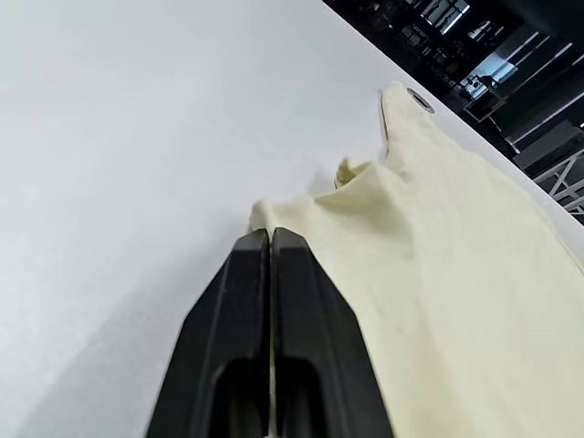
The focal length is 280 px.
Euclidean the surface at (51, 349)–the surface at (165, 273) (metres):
0.04
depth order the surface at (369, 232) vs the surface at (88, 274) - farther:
surface at (369, 232)
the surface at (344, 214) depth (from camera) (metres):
0.15
